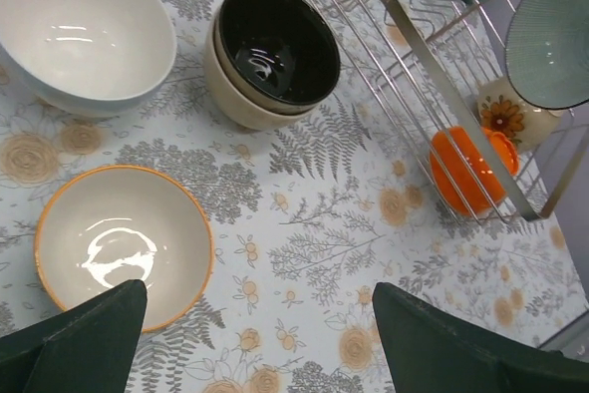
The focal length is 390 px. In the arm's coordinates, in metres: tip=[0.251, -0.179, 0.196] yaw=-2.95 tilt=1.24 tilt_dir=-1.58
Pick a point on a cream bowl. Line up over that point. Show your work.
Cream bowl: pixel (240, 105)
Going straight down, the gripper lands at: (166, 321)
Gap right in the image ≈ 0.044 m
Gap up in the image ≈ 0.174 m
Image right, in the arm's axes = (cos(yaw), sin(yaw)) = (cos(-2.95), sin(-2.95)) = (-0.982, -0.190)
Image up, in the arm's axes = (-sin(yaw), cos(yaw)) = (0.190, -0.982)
Move = gap right × image right + gap up × image up = 0.044 × (-0.982, -0.190) + 0.174 × (0.190, -0.982) = (-0.010, -0.179) m
Goal = tip + move = (0.251, -0.179) + (-0.010, -0.179) = (0.241, -0.358) m
Length of the move = √((-0.010)² + (-0.179)²) = 0.179 m
Lined up already (within 0.02 m)? 0.179 ≥ 0.02, so no
